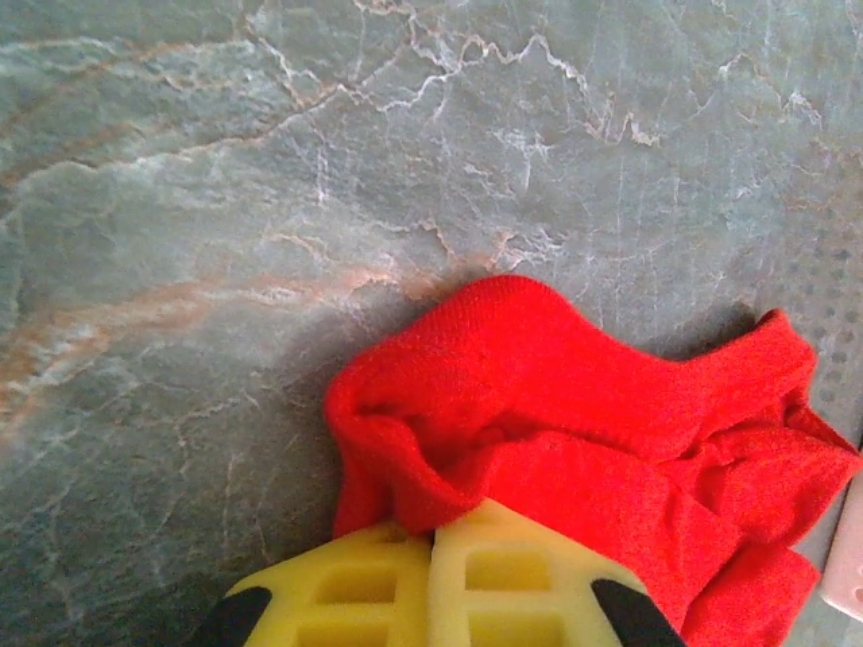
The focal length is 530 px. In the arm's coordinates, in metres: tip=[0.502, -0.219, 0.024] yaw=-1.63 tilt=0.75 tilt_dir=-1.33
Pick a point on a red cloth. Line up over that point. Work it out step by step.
Red cloth: pixel (691, 468)
Going straight down, the gripper lands at: (408, 505)
Error right in the picture ~ 0.083 m
Error up in the picture ~ -0.016 m (as if seen from straight overhead; perspective puts the point's pixel above the landing spot)
Picture right, in the arm's axes = (cos(yaw), sin(yaw)) = (cos(-1.63), sin(-1.63)) = (-0.059, -0.998)
Picture up, in the arm's axes = (-sin(yaw), cos(yaw)) = (0.998, -0.059)
Move = error right * picture right + error up * picture up = 0.083 * (-0.059, -0.998) + (-0.016) * (0.998, -0.059) = (-0.021, -0.082) m
New position = tip + move = (0.502, -0.219) + (-0.021, -0.082) = (0.481, -0.301) m
Distance to move = sqrt((-0.021)**2 + (-0.082)**2) = 0.085 m
Lined up before moving (within 0.02 m)? 0.085 >= 0.02, so no
